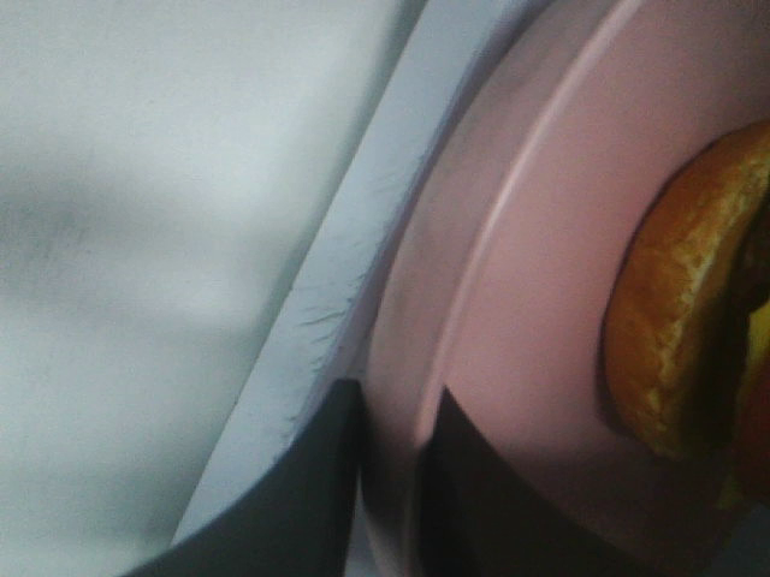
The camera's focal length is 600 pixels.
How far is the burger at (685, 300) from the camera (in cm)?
16.6
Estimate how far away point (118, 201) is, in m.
0.148
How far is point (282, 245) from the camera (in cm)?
17.5
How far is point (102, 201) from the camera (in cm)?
14.6
